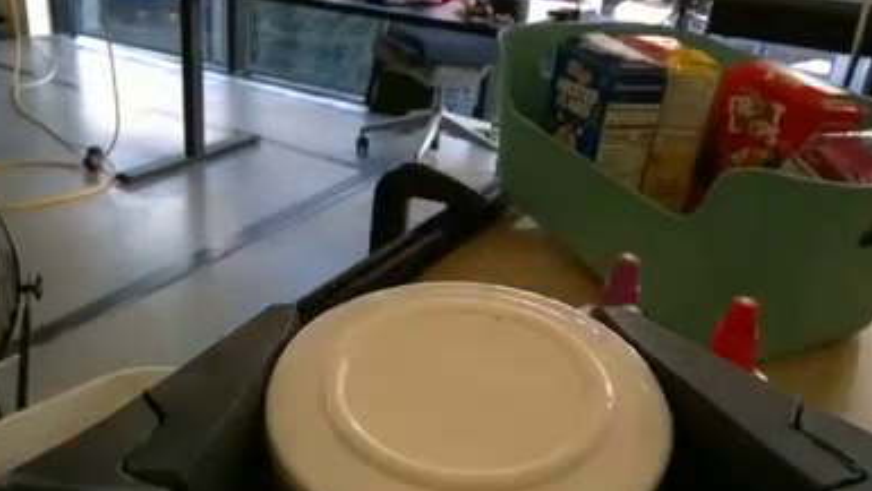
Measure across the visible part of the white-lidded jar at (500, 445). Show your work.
True span ~ 4.2 cm
Opposite edges: (268, 445), (671, 445)
Span in pixels = 671 - 268 = 403 px
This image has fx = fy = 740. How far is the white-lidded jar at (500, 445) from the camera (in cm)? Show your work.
Distance from the camera = focal length * true span / span in pixels = 740 * 4.2 / 403 = 7.7 cm
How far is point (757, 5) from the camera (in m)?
0.949
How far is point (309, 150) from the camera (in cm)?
329.2
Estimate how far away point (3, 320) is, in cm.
140.5
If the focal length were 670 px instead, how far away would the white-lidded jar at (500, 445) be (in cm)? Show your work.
Distance from the camera = focal length * true span / span in pixels = 670 * 4.2 / 403 = 7.0 cm
